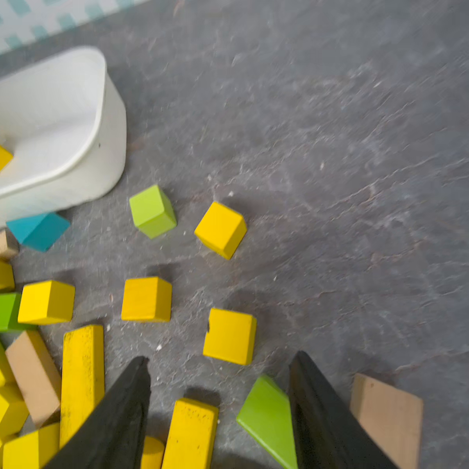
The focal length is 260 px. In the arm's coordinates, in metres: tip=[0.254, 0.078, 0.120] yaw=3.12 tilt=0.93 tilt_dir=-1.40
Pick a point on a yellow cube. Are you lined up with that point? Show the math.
Yellow cube: at (148, 294)
Where the gripper would land if lowered vertically: (256, 369)
Gap right in the picture ~ -0.080 m
Gap up in the picture ~ 0.050 m
Picture right, in the arm's axes = (cos(yaw), sin(yaw)) = (cos(3.12), sin(3.12)) = (-1.000, 0.022)
Picture up, in the arm's axes = (-sin(yaw), cos(yaw)) = (-0.022, -1.000)
Move = gap right * picture right + gap up * picture up = -0.080 * (-1.000, 0.022) + 0.050 * (-0.022, -1.000) = (0.079, -0.052) m
Target = tip + move = (0.254, 0.078) + (0.079, -0.052) = (0.333, 0.026) m
Length of the move = sqrt(0.079**2 + (-0.052)**2) = 0.095 m
Lined up (within 0.02 m)? 0.095 >= 0.02, so no
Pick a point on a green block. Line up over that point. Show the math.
Green block: at (153, 213)
Where the gripper would land if lowered vertically: (256, 369)
Gap right in the picture ~ -0.082 m
Gap up in the picture ~ 0.115 m
Picture right, in the arm's axes = (cos(yaw), sin(yaw)) = (cos(3.12), sin(3.12)) = (-1.000, 0.022)
Picture up, in the arm's axes = (-sin(yaw), cos(yaw)) = (-0.022, -1.000)
Move = gap right * picture right + gap up * picture up = -0.082 * (-1.000, 0.022) + 0.115 * (-0.022, -1.000) = (0.079, -0.117) m
Target = tip + move = (0.254, 0.078) + (0.079, -0.117) = (0.333, -0.039) m
Length of the move = sqrt(0.079**2 + (-0.117)**2) = 0.141 m
Lined up to begin with (within 0.02 m)? 0.141 >= 0.02, so no
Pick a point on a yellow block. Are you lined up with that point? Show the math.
Yellow block: at (189, 446)
Where the gripper would land if lowered vertically: (256, 369)
Gap right in the picture ~ -0.046 m
Gap up in the picture ~ -0.043 m
Picture right, in the arm's axes = (cos(yaw), sin(yaw)) = (cos(3.12), sin(3.12)) = (-1.000, 0.022)
Picture up, in the arm's axes = (-sin(yaw), cos(yaw)) = (-0.022, -1.000)
Move = gap right * picture right + gap up * picture up = -0.046 * (-1.000, 0.022) + (-0.043) * (-0.022, -1.000) = (0.047, 0.042) m
Target = tip + move = (0.254, 0.078) + (0.047, 0.042) = (0.301, 0.120) m
Length of the move = sqrt(0.047**2 + 0.042**2) = 0.063 m
Lined up (within 0.02 m)? 0.063 >= 0.02, so no
